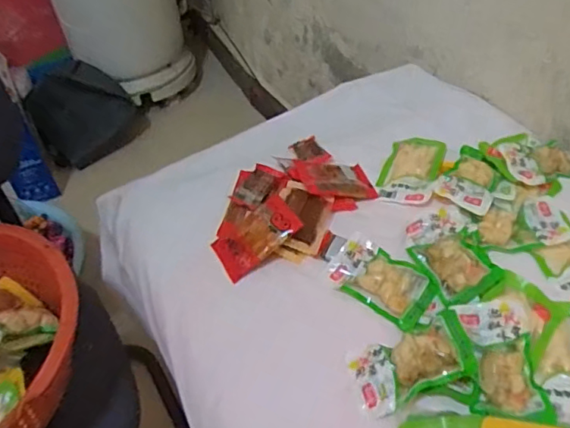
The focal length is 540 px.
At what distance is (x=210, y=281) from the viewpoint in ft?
2.166

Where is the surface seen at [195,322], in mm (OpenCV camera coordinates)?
(-99, 121, 633)

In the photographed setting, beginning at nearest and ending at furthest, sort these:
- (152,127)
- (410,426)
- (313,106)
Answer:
(410,426) < (313,106) < (152,127)

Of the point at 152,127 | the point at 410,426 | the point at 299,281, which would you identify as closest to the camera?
the point at 410,426

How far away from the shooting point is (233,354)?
603 mm

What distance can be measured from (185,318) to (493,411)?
0.341 metres

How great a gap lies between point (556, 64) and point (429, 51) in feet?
0.891

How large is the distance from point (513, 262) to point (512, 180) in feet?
0.451

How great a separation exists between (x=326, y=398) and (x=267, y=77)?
49.43 inches

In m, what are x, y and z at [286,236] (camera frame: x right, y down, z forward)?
(0.002, 0.027, 0.673)

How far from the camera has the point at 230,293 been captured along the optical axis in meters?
0.648

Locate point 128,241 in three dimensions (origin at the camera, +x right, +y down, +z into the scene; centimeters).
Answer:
(-20.8, 3.6, 75.4)

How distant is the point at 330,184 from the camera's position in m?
0.730

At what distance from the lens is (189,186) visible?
0.744m

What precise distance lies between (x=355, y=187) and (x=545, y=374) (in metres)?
0.328

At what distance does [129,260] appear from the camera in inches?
29.26

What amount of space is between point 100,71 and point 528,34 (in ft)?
4.416

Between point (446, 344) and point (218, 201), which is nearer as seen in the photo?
point (446, 344)

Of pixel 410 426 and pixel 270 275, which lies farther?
pixel 270 275

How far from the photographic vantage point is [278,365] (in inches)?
23.18

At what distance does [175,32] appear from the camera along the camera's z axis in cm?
180.2

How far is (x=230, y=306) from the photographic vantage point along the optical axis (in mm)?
637

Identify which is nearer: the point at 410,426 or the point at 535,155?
the point at 410,426
